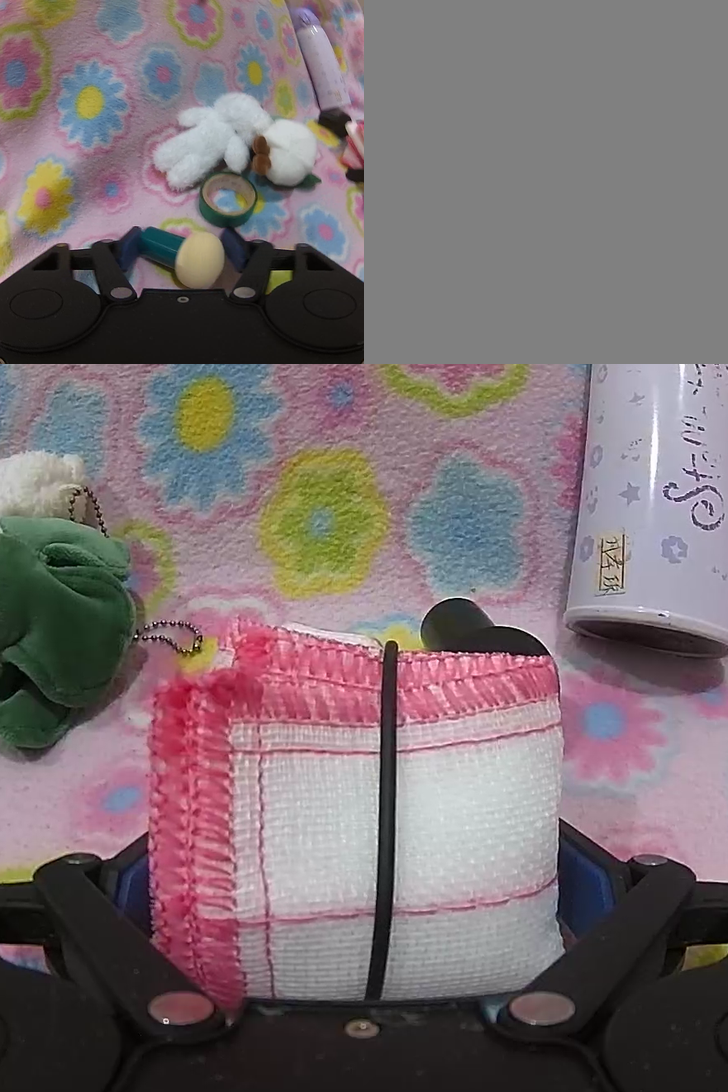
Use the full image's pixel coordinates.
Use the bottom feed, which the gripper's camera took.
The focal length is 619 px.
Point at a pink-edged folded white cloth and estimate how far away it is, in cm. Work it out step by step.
Location: (357, 806)
Edge pixels: (148, 817), (558, 817)
Apparent size = 558 − 148 = 410 px
True size ≈ 6.8 cm
Depth = focal length × true size ÷ apparent size = 619 × 6.8 ÷ 410 = 10.3 cm
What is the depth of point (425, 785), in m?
0.099
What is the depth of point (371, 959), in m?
0.094
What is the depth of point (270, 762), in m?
0.096
